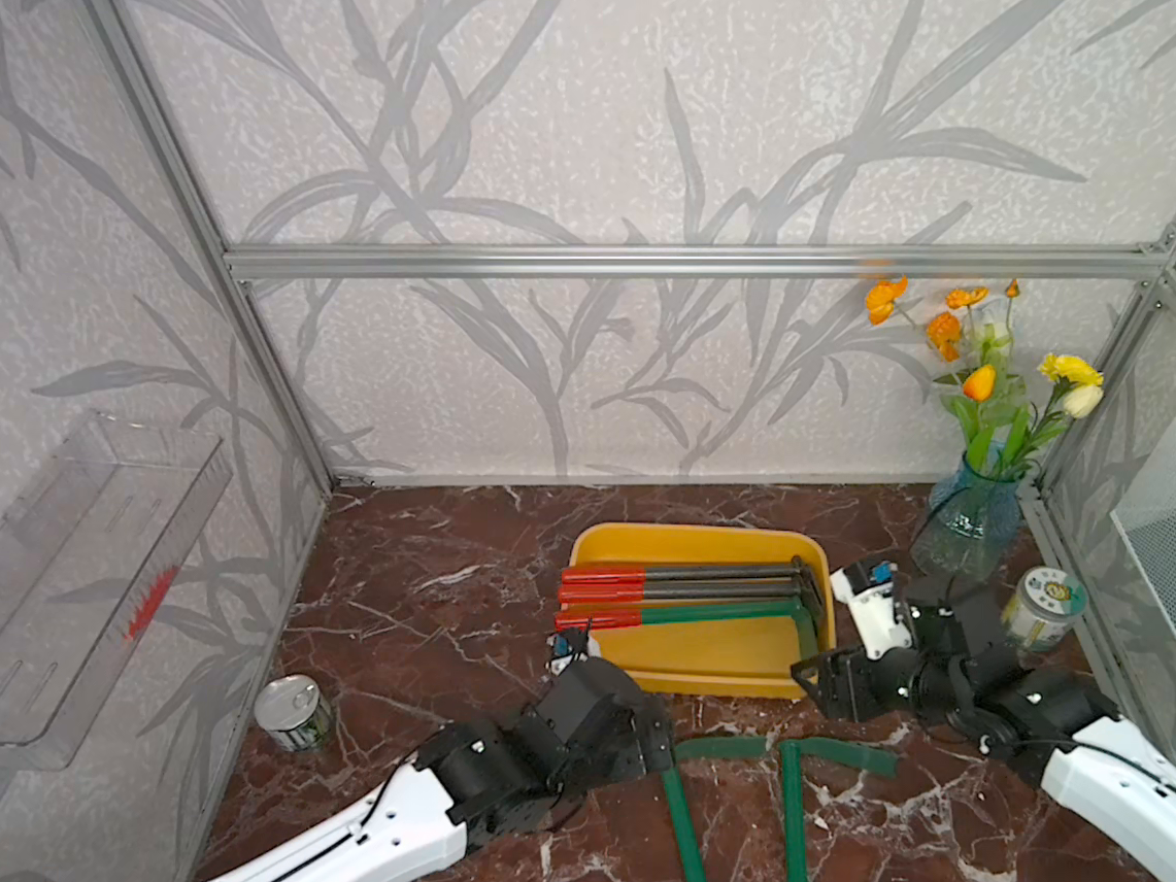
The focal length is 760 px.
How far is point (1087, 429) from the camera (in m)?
1.155
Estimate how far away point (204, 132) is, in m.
0.856
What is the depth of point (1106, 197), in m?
0.925
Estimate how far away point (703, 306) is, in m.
1.044
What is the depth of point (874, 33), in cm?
79.6
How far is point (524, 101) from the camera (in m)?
0.839
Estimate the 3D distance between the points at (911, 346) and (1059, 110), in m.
0.328
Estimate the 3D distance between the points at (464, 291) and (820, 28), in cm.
52.3
